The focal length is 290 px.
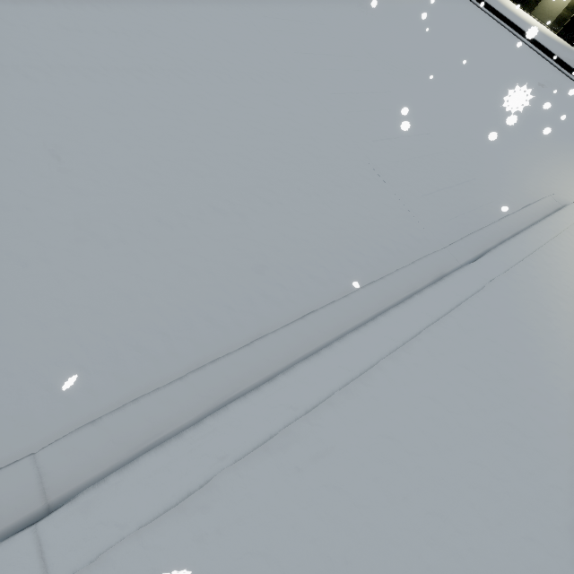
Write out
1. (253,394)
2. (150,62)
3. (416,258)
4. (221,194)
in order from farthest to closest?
(150,62)
(416,258)
(221,194)
(253,394)

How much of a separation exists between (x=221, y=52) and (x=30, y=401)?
5.99 m

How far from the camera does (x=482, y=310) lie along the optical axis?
358cm

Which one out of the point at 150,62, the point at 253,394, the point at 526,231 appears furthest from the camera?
the point at 526,231

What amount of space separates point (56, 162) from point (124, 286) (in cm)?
169

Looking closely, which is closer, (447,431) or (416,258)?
(447,431)

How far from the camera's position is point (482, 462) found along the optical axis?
261cm

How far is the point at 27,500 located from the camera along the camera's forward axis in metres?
1.79

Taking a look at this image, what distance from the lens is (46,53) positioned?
383 centimetres

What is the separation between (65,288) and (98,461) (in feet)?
4.76

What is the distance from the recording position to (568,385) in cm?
339

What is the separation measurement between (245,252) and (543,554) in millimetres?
3779

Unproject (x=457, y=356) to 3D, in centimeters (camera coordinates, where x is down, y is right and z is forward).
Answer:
(75, 185, 310)

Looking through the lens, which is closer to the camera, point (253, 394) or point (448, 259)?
point (253, 394)

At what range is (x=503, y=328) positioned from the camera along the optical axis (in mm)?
3521

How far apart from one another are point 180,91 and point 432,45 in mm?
9536

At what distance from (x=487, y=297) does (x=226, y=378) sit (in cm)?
342

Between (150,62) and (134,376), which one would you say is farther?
(150,62)

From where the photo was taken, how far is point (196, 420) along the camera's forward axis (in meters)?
2.26

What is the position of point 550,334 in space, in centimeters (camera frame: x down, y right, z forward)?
(63, 343, 374)

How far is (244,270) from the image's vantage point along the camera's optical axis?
3135 mm

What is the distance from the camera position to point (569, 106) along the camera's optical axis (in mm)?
10898

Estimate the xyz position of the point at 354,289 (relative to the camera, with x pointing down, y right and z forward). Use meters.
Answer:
(0.03, 0.82, 3.47)
